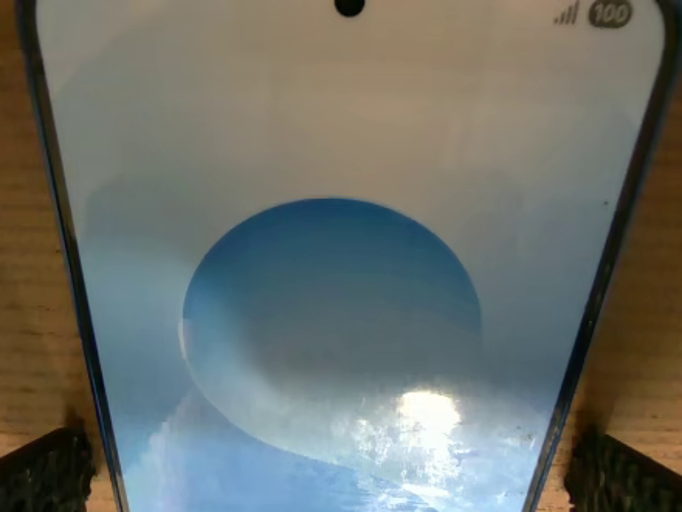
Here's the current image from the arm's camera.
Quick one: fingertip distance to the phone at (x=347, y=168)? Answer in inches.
2.3
